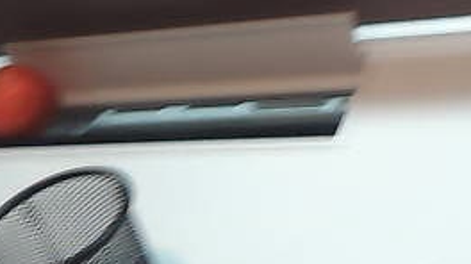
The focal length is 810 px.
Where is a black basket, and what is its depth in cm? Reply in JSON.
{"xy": [72, 207], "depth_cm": 50.0}
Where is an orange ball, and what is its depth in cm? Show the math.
Location: (15, 104)
Edge pixels: (5, 69), (26, 133)
Span in the image = √((26 − 5)² + (133 − 69)²) = 67 px
True span ≈ 6.4 cm
Distance = focal length × true span ÷ span in the image = 810 × 6.4 ÷ 67 = 77.4 cm
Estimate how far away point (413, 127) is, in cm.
61.9
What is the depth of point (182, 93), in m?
0.756
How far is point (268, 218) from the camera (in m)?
0.569
